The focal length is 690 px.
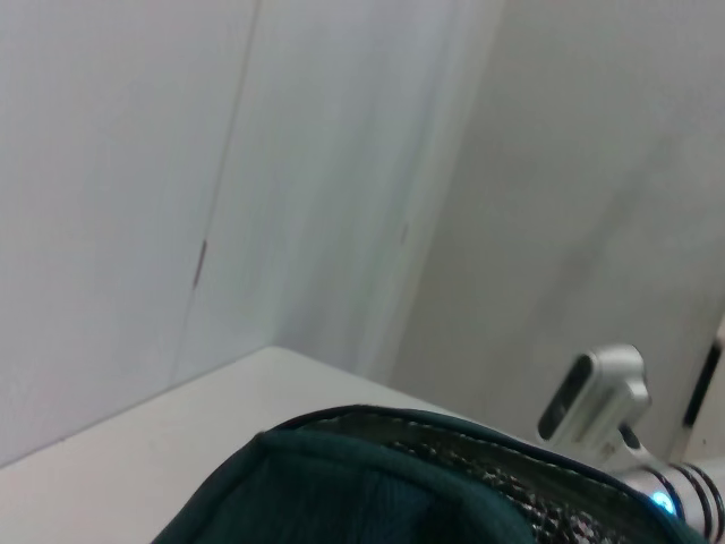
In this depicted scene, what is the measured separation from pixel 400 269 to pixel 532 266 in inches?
14.53

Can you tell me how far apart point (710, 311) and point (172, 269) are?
4.304 feet

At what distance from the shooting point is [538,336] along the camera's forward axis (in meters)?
1.591

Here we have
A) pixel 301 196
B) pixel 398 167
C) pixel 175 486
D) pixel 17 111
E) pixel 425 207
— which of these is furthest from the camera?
pixel 425 207

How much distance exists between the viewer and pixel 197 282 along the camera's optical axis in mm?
612

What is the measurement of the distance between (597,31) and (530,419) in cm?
87.4

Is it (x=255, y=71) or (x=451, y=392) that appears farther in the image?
(x=451, y=392)

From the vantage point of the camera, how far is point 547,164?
153.2 centimetres

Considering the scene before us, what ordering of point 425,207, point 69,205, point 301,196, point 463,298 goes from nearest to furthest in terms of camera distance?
point 69,205
point 301,196
point 425,207
point 463,298

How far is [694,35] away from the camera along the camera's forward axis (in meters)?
1.426

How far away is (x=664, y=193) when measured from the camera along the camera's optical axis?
1.485 m

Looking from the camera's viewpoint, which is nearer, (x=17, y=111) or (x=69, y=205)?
(x=17, y=111)

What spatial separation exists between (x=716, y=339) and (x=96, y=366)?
1.402 m

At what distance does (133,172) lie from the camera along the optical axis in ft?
1.560

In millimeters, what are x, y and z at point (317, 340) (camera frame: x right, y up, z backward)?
(-55, -96, -1016)

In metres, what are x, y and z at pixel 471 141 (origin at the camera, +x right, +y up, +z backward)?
(0.264, 0.304, -1.563)

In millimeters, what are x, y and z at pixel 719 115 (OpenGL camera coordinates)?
(754, 331, -1440)

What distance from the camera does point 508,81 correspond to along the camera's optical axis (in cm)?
152.6

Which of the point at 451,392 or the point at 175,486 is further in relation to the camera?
the point at 451,392

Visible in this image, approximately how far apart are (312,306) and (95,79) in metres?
0.556

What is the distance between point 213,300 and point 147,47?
0.877 feet

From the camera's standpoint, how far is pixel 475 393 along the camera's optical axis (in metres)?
1.647

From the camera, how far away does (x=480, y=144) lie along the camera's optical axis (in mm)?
1559
